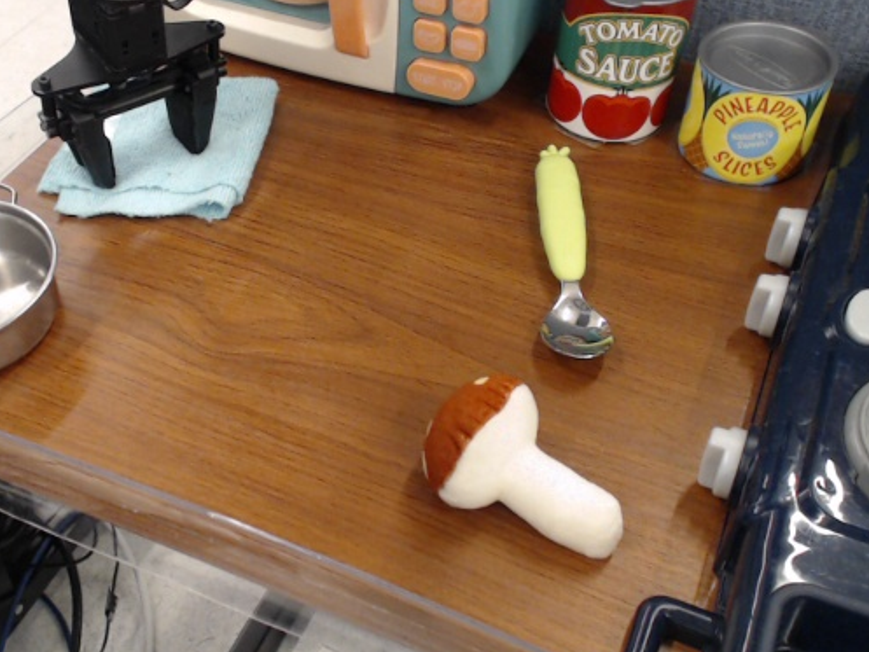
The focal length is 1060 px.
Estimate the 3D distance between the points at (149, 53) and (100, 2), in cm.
3.6
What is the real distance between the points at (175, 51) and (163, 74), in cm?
2.0
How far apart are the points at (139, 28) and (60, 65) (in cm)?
4.4
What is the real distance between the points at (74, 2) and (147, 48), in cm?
4.2
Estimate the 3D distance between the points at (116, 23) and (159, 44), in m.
0.029
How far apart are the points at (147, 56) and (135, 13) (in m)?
0.026
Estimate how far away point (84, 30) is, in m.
0.515
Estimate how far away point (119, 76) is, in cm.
51.0
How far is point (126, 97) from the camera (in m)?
0.530
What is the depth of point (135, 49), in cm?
50.6
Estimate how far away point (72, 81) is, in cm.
50.2
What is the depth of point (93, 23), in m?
0.502
